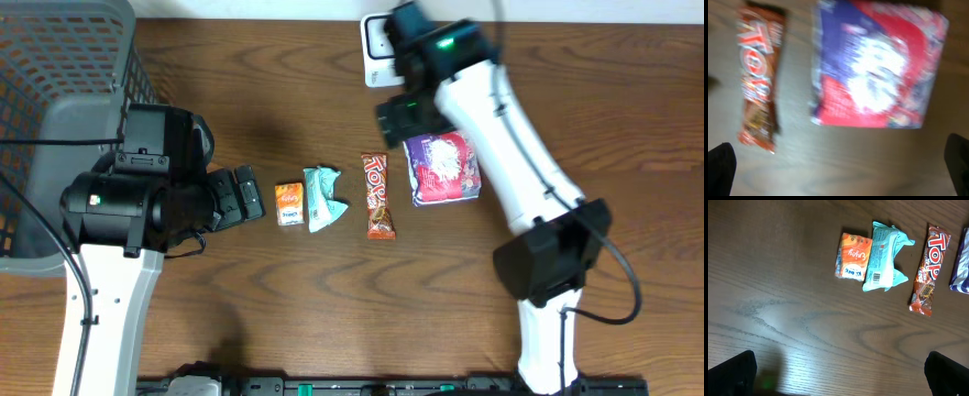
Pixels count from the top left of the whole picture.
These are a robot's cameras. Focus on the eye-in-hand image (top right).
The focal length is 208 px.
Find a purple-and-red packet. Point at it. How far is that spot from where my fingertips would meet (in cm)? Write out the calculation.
Where the fingertips would meet: pixel (833, 156), depth: about 9.5 cm
Purple-and-red packet: pixel (877, 61), depth: about 19.8 cm
Forward = object depth - fingertip depth = 19.8 - 9.5 = 10.3 cm
Right of the fingertips: about 4.2 cm
Down from the fingertips: about -5.2 cm
Distance = sqrt(forward^2 + right^2 + down^2) = sqrt(10.3^2 + 4.2^2 + (-5.2)^2) = 12.3 cm
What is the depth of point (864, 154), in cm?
31.1
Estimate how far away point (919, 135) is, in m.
0.304
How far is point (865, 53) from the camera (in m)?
0.196
